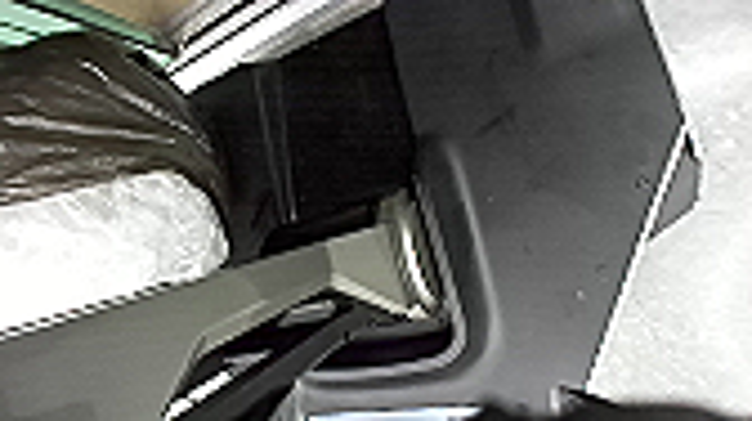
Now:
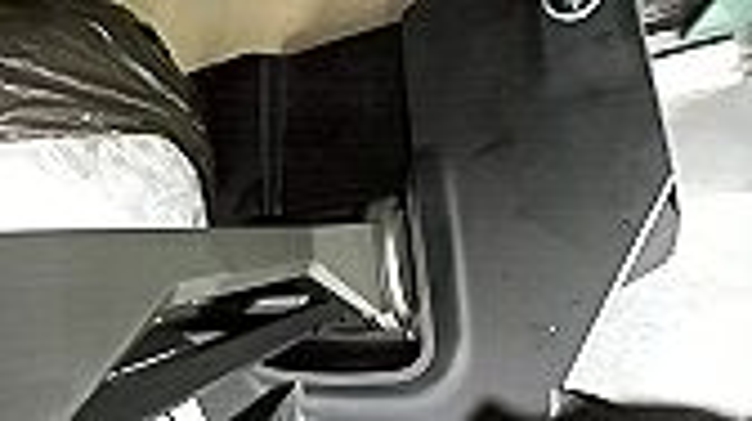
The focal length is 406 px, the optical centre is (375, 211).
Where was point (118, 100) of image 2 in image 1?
[123, 138]
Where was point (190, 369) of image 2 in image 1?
[232, 397]
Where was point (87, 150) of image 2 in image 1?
[102, 194]
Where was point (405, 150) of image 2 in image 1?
[408, 138]
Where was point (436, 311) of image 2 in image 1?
[462, 295]
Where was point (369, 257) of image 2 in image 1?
[387, 257]
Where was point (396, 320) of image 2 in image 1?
[423, 311]
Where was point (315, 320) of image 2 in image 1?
[344, 328]
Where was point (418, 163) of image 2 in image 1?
[423, 149]
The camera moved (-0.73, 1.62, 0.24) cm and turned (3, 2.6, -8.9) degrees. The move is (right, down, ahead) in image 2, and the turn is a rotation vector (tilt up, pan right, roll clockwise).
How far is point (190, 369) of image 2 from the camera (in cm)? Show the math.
In image 1: (232, 397)
Lens distortion: small
With the camera's turn undone = (232, 397) rotated by (-3, -2.6, 8.9) degrees = (177, 400)
Disparity in y = 400 - 369 = 31 px
Pixels from centre = 400 - 211 = 189 px
Depth = (focal length * move down - pixels from centre * move ahead) / disparity = (406 * 1.62 - 189 * 0.24) / 31 = (657.72 - 45.36) / 31 = 612.36 / 31 = 19.8 cm
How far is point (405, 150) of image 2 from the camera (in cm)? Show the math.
In image 1: (408, 138)
Lens distortion: small
With the camera's turn undone = (408, 138) rotated by (-3, -2.6, 8.9) degrees = (399, 164)
Disparity in y = 164 - 150 = 14 px
Pixels from centre = 164 - 211 = -47 px
Depth = (focal length * move down - pixels from centre * move ahead) / disparity = (406 * 1.62 - (-47) * 0.24) / 14 = (657.72 - (-11.28)) / 14 = 669 / 14 = 47.8 cm
